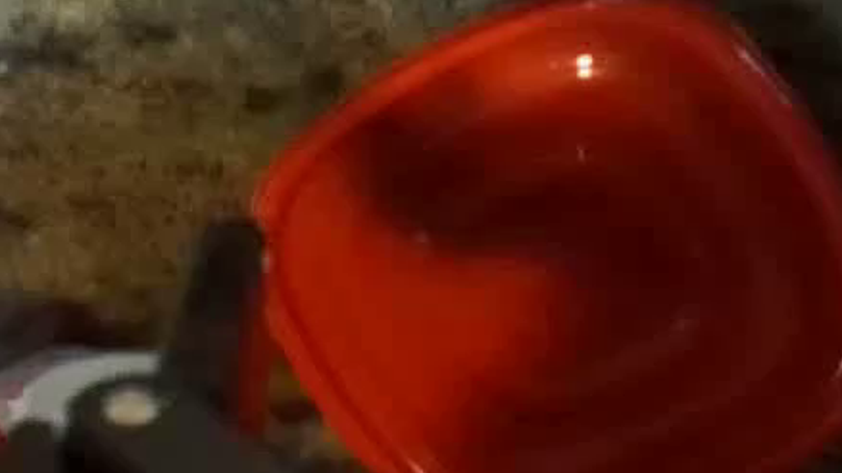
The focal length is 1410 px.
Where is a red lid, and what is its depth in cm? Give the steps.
Pixel: (587, 318)
Endpoints: (329, 424), (817, 136)
Size in the image = sqrt((817 - 329)**2 + (424 - 136)**2) = 567 px
Actual size ~ 15.7 cm
Depth = focal length * actual size / size in the image = 1410 * 15.7 / 567 = 39.0 cm
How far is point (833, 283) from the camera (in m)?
0.378
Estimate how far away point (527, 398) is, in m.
0.406
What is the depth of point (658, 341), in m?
0.399
